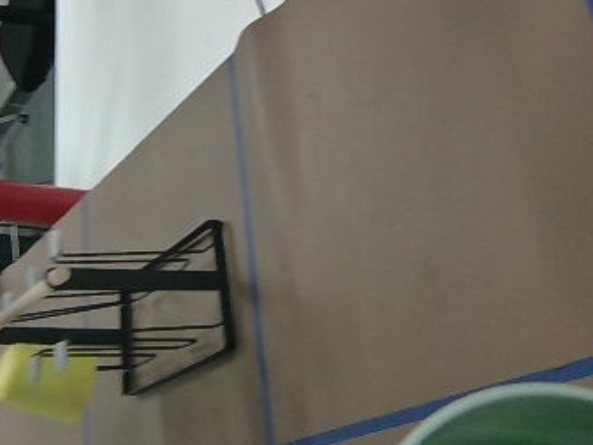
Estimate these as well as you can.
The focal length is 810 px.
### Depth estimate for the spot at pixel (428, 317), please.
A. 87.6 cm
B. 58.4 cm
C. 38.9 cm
B

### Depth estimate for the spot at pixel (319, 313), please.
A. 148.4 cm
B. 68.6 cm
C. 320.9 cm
B

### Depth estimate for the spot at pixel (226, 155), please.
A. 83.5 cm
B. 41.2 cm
A

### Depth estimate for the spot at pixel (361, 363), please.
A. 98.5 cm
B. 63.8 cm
B

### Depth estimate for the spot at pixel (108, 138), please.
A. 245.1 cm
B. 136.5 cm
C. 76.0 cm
B

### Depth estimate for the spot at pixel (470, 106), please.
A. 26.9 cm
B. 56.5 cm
B

